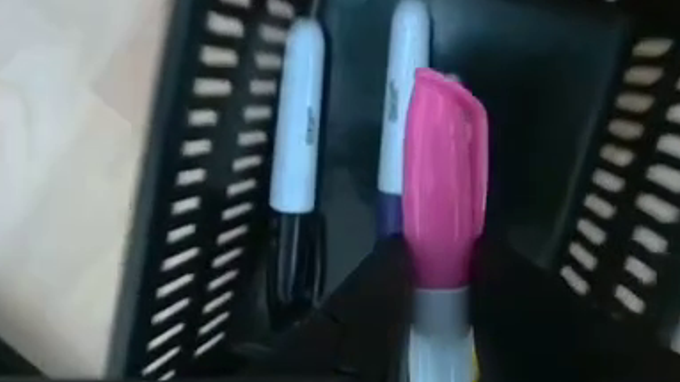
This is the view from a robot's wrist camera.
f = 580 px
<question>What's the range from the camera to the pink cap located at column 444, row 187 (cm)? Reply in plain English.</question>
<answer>I'd say 8.9 centimeters.</answer>
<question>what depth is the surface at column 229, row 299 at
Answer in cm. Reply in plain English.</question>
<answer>Somewhere near 17.4 centimeters.</answer>
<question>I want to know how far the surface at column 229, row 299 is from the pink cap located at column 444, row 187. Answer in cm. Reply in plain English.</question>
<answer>Straight line: 10.2 centimeters.</answer>
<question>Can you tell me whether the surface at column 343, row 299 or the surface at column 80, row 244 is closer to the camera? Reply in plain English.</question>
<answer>It looks like the surface at column 343, row 299 is nearer.</answer>
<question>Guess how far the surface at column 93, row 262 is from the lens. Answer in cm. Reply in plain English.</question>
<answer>Approximately 19.1 centimeters.</answer>
